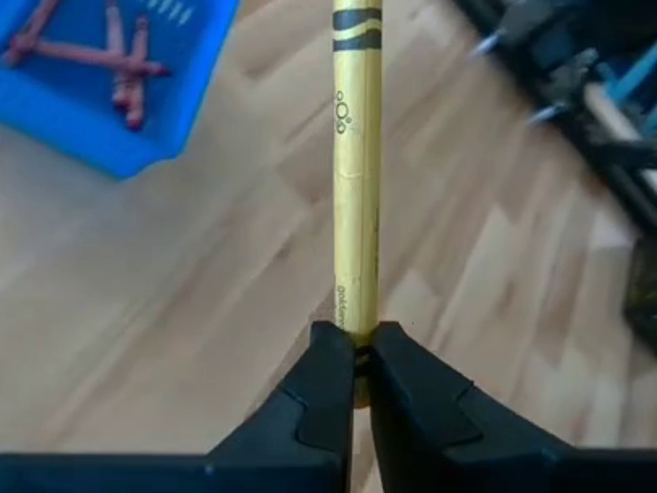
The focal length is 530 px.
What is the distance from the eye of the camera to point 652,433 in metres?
0.53

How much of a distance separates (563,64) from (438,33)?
0.513ft

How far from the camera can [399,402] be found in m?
0.07

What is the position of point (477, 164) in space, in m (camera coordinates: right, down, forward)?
(0.145, -0.079, 0.517)

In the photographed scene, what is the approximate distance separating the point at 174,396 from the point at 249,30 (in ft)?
0.90

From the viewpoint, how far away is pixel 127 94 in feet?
1.00

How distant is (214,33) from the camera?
0.30 m

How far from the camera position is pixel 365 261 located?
0.10m

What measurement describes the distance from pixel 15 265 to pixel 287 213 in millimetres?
169

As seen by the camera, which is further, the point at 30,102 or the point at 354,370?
the point at 30,102

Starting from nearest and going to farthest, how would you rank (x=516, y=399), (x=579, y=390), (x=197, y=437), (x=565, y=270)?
(x=197, y=437) → (x=516, y=399) → (x=579, y=390) → (x=565, y=270)

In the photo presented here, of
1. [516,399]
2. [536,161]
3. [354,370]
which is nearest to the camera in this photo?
[354,370]

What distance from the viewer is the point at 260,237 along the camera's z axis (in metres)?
0.34

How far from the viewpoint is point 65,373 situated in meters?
0.24

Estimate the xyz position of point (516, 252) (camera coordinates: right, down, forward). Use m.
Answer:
(0.177, 0.006, 0.500)

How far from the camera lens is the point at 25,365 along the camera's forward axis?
0.774ft

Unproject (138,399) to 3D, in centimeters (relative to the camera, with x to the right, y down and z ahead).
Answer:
(-9.6, 7.7, 26.0)

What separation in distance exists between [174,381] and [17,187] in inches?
5.05

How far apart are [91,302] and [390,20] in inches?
15.73

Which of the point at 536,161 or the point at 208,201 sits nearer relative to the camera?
the point at 208,201

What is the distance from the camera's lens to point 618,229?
25.32 inches

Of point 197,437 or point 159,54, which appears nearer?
point 197,437

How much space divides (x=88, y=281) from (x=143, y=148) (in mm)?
75
